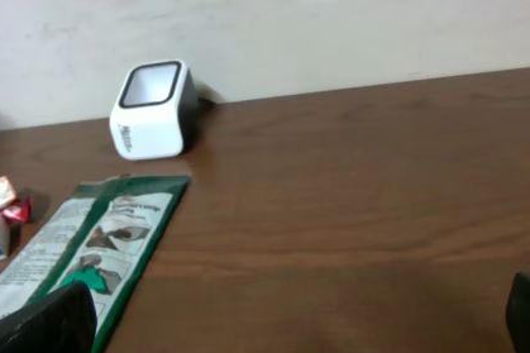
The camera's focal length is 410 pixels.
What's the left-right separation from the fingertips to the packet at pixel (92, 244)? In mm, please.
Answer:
178 mm to the left
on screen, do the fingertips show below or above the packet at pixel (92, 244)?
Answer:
below
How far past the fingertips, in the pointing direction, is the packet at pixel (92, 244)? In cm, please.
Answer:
22.5 cm
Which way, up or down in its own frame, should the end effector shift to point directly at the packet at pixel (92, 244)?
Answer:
down
